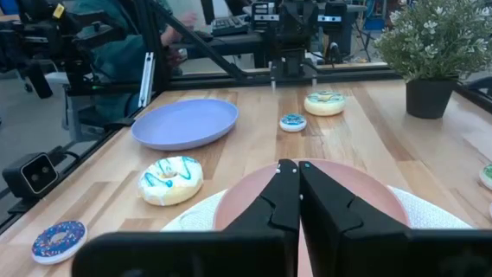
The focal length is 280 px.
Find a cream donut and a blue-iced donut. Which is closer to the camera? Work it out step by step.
Cream donut: at (170, 180), depth ≈ 35.1 cm
Blue-iced donut: at (57, 243), depth ≈ 28.8 cm
Compare the depths: 28.8 < 35.1
Closer: blue-iced donut
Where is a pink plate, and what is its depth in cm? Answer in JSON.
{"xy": [351, 177], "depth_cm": 34.6}
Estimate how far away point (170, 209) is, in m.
0.35
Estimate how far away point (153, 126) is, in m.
0.54
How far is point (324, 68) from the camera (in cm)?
79.5
